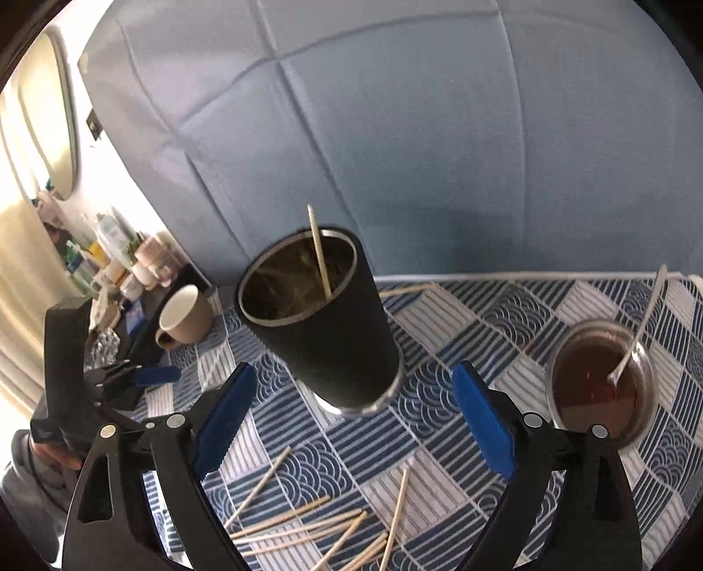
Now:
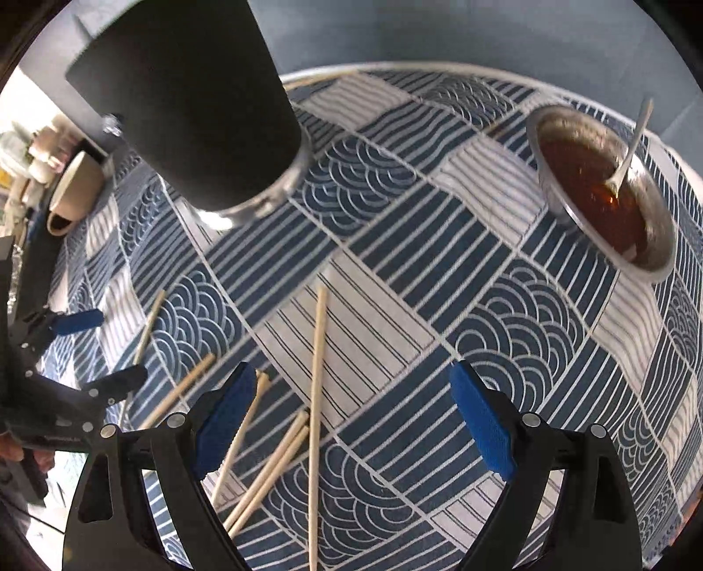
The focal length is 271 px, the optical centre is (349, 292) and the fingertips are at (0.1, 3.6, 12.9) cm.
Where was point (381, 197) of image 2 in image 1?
[448, 413]
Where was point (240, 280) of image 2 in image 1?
[353, 455]
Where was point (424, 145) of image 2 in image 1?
[481, 368]
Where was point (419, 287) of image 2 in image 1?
[463, 471]
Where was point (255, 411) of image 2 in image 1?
[354, 529]
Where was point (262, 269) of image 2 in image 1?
[369, 451]
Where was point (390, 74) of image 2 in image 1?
[462, 288]
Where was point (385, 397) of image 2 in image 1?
[434, 528]
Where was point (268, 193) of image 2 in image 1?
[374, 402]
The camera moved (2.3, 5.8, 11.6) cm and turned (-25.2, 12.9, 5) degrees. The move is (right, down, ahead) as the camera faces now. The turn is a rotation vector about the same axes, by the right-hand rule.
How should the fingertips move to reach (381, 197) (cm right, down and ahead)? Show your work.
Same point in image 1: (448, 413)
Lens distortion: too large to triangulate
Depth ≈ 16.3 cm
Right of the camera ≈ 2.0 cm
Down from the camera ≈ -6.0 cm
From the fingertips = (right, down, depth) - fingertips = (2.0, -6.0, 16.3) - (0.1, 3.6, 12.9) = (1.9, -9.6, 3.4) cm
Would closing now pinch that exact spot? no
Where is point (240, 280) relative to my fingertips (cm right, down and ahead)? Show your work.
Same point in image 1: (353, 455)
Lens distortion: too large to triangulate
Depth ≈ 16.3 cm
Right of the camera ≈ -7.0 cm
Down from the camera ≈ -0.8 cm
From the fingertips = (right, down, depth) - fingertips = (-7.0, -0.8, 16.3) - (0.1, 3.6, 12.9) = (-7.1, -4.4, 3.4) cm
Would closing now pinch that exact spot? no
